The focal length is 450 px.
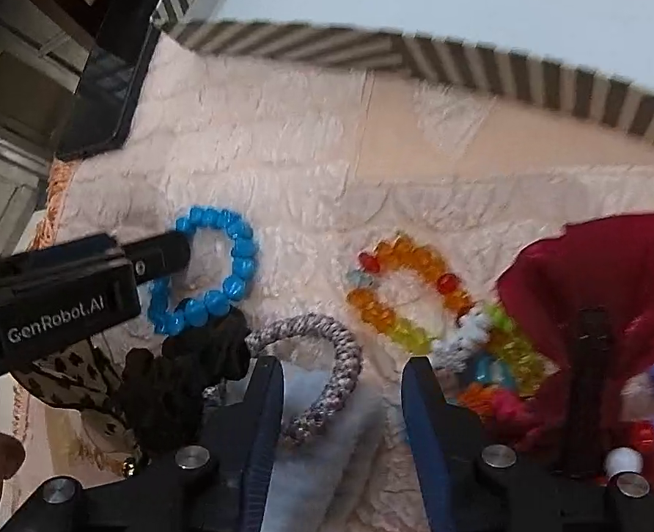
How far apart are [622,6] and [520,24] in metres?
0.048

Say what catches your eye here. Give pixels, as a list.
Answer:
- orange-yellow bead bracelet (401, 300)
- woven grey-purple band (320, 373)

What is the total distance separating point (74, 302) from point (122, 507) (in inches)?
2.68

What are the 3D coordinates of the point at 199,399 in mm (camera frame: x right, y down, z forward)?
(-46, 48, 153)

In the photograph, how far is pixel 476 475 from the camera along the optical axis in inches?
2.94

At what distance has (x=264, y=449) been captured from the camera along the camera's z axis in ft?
0.304

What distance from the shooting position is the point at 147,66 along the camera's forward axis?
10.11 inches

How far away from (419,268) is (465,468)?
3.31 inches

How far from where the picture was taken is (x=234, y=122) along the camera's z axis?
209 millimetres

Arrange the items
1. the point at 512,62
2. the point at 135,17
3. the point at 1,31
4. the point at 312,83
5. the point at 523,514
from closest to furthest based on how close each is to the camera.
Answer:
the point at 523,514, the point at 512,62, the point at 312,83, the point at 135,17, the point at 1,31

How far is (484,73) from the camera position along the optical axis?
0.141 m

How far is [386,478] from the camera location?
142 millimetres

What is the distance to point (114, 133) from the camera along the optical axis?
244 mm

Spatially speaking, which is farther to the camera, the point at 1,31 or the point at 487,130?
the point at 1,31

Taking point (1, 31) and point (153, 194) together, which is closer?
point (153, 194)

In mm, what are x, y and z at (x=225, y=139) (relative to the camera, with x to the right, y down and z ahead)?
(-49, -61, 208)

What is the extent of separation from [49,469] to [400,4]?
1.046ft

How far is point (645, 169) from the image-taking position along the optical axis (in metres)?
0.125
